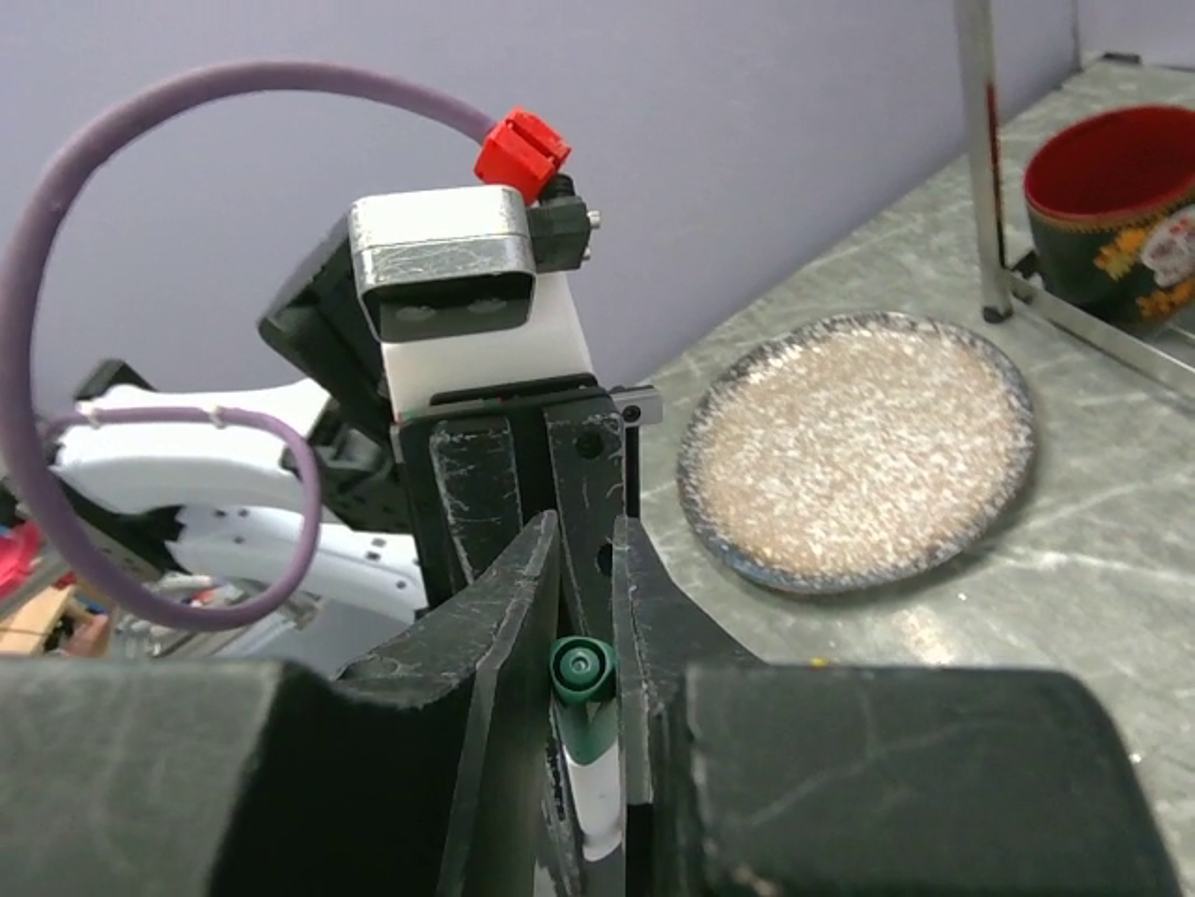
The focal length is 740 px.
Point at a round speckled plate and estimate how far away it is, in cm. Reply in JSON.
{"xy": [859, 449], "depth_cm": 57.7}
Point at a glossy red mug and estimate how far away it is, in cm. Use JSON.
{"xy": [1121, 187], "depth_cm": 50.8}
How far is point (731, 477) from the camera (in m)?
0.62
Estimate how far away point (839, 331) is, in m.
0.65
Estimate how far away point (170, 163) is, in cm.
53.3
